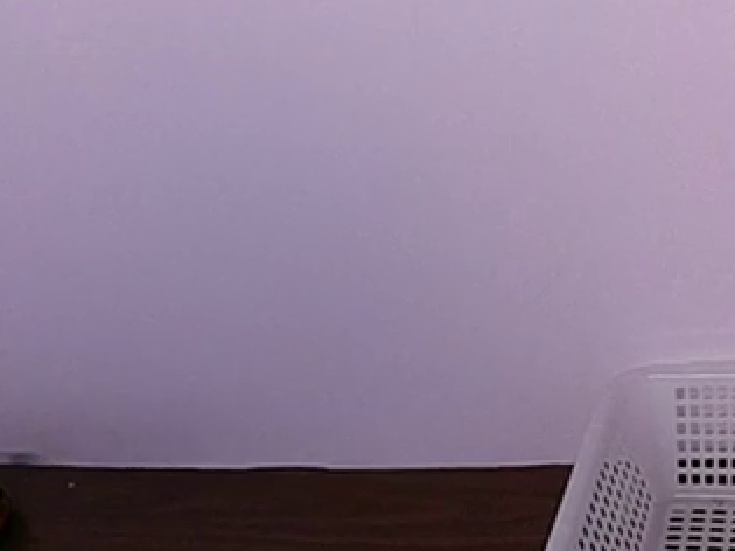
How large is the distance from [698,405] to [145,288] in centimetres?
48.0

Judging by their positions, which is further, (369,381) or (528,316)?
(369,381)

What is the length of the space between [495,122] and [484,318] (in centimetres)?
15.5

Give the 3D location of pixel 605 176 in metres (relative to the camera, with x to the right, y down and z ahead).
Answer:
(0.159, -0.069, 0.517)

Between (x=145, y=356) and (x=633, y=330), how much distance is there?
0.45 meters

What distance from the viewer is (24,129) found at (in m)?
0.66

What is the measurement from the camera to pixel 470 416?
0.65m

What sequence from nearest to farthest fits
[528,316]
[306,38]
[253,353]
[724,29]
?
1. [724,29]
2. [306,38]
3. [528,316]
4. [253,353]

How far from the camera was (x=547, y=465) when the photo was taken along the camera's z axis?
64.5 cm

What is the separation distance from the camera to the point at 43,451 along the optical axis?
886 millimetres

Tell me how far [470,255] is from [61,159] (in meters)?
0.37

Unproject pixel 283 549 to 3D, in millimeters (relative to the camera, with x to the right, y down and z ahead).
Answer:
(-73, 231, 642)

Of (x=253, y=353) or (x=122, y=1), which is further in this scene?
(x=253, y=353)

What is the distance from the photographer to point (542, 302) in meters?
0.58

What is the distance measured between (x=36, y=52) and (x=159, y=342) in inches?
11.40

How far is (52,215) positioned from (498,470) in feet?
1.53

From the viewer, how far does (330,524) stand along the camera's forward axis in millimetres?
655

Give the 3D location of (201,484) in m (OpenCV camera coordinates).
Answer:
(-0.168, 0.207, 0.766)

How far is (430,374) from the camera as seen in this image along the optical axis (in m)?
0.64

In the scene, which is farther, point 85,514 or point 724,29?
point 85,514

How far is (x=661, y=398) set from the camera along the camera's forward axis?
0.54 meters

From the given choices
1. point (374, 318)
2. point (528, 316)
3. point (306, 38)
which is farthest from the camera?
point (374, 318)

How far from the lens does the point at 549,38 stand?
48.6 cm
